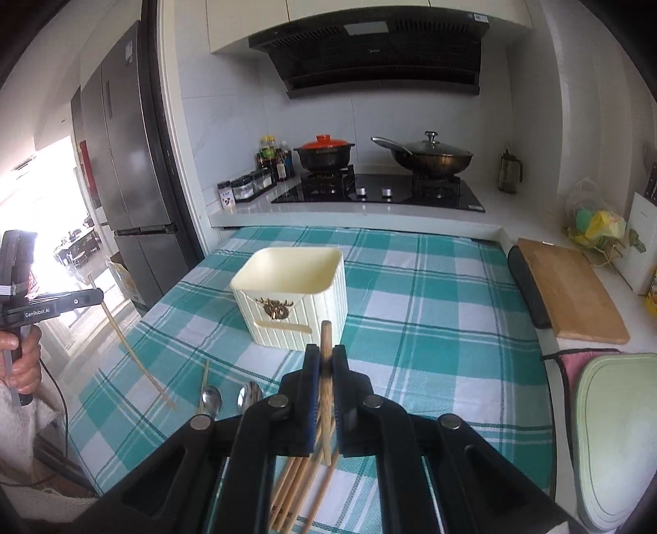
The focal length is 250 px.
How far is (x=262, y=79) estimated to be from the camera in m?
0.989

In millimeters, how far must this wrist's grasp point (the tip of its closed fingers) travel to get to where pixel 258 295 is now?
238

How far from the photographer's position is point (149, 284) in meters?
1.341

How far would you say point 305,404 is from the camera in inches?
2.91

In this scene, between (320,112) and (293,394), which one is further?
(320,112)

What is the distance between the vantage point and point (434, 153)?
2.223 ft

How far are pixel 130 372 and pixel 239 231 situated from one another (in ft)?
2.004

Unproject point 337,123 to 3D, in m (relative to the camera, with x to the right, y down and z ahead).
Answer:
(0.065, -0.789, 1.056)

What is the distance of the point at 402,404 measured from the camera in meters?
0.305

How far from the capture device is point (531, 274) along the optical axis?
382 mm

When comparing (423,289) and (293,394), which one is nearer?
(293,394)

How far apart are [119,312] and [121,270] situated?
123.9 centimetres

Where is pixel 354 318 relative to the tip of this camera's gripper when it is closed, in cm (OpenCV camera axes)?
(5.5, 2.7, 32.3)

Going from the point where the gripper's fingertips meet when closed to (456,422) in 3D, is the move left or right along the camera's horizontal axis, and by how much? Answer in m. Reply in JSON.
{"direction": "right", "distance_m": 0.037}

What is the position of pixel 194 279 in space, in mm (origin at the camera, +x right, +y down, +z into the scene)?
(-360, -12, 636)

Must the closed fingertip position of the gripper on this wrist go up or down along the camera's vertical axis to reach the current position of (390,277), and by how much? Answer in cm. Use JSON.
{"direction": "up", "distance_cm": 4.9}

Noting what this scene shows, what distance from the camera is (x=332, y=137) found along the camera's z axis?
3.641ft

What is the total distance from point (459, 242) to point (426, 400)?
0.479 metres

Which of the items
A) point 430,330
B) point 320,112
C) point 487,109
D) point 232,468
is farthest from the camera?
point 320,112

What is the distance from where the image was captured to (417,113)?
0.903m

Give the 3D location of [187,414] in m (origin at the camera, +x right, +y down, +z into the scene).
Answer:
(-0.214, 0.205, 0.314)

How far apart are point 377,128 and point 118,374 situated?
51.95 inches

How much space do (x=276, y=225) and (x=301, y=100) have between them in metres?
0.759

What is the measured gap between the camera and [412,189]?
0.836m

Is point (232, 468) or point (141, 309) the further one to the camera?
point (141, 309)

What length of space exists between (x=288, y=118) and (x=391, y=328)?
1.198 metres

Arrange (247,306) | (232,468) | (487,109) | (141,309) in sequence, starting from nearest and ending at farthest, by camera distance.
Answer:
1. (232,468)
2. (247,306)
3. (487,109)
4. (141,309)
